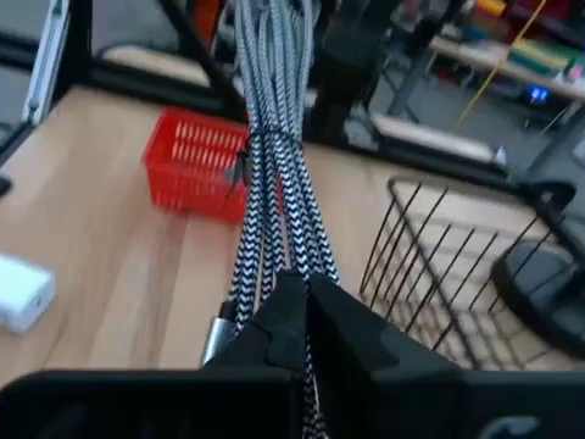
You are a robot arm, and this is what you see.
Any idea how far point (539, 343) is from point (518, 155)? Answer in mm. 3271
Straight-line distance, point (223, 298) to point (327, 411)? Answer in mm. 260
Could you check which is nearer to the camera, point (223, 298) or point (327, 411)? point (327, 411)
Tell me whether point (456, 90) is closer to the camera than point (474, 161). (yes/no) No.
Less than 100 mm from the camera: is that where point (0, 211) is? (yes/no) No.
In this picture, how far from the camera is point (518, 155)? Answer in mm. 3246
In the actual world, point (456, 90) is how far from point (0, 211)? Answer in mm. 4439
